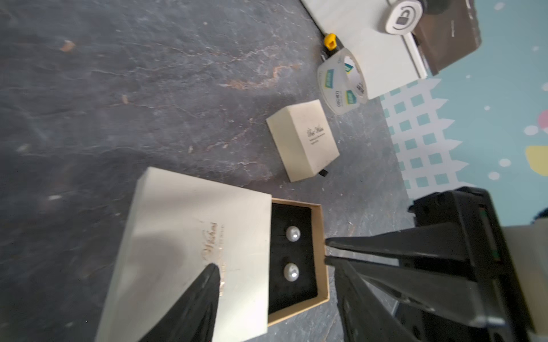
| closer object to fingertips the earrings at (293, 234) vs the jewelry box at (177, 225) | The jewelry box. |
| the drawer at (298, 308) vertical displacement from TCP boresight, wrist camera | Down 8.7 cm. |
| gripper advance to level with the drawer at (298, 308) | 3.2 cm. |
| gripper lateral delta to the drawer at (298, 308) | Right 1.9 cm. |
